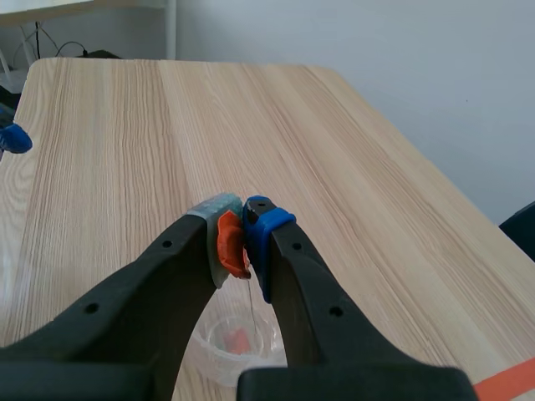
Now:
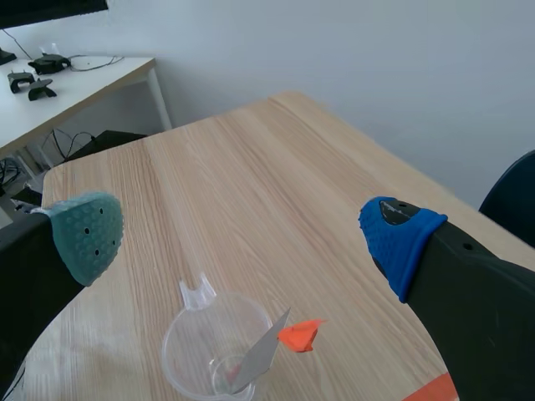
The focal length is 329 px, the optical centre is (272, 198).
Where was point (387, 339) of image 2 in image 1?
[407, 337]
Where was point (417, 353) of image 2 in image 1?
[437, 360]
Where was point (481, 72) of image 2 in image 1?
[508, 105]
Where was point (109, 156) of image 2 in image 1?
[114, 67]
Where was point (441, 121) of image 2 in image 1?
[453, 143]
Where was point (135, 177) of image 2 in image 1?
[142, 96]
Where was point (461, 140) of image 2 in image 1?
[464, 168]
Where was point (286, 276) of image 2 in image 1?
hidden
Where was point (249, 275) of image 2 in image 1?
hidden
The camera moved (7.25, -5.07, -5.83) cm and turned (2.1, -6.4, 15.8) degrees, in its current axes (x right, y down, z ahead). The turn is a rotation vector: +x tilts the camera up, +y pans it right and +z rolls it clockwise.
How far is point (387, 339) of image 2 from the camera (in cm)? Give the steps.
In image 1: (407, 337)
Lens distortion: small
With the camera's turn undone = (407, 337) rotated by (-2.1, 6.4, -15.8) degrees = (492, 310)
Disparity in x = 492 - 387 = 105 px
Pixels from centre = 492 - 272 = 220 px
Depth = (focal length * move right - pixels from centre * move ahead) / disparity = (329 * 7.25 - 220 * (-5.83)) / 105 = (2385.25 - (-1282.6)) / 105 = 3667.85 / 105 = 34.9 cm
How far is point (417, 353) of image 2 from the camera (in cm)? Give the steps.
In image 1: (437, 360)
Lens distortion: small
With the camera's turn undone = (437, 360) rotated by (-2.1, 6.4, -15.8) degrees = (533, 326)
Disparity in x = 533 - 417 = 116 px
Pixels from centre = 533 - 272 = 261 px
Depth = (focal length * move right - pixels from centre * move ahead) / disparity = (329 * 7.25 - 261 * (-5.83)) / 116 = (2385.25 - (-1521.63)) / 116 = 3906.88 / 116 = 33.7 cm
